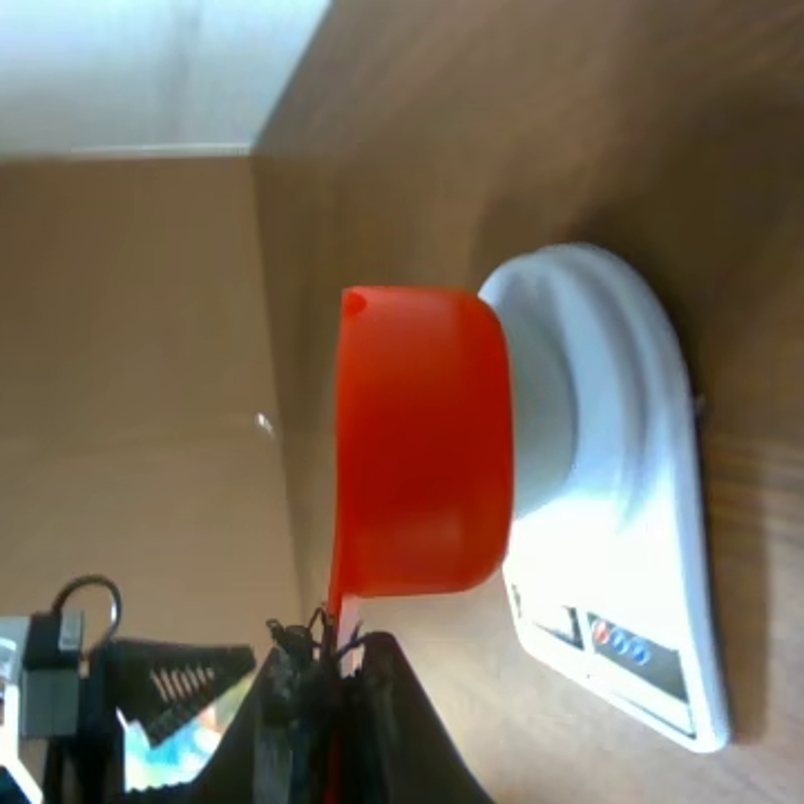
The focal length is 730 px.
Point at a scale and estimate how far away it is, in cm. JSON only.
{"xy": [608, 577], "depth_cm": 33.2}
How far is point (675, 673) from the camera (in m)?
0.303
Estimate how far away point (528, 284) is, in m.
0.336
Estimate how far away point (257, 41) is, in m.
0.758
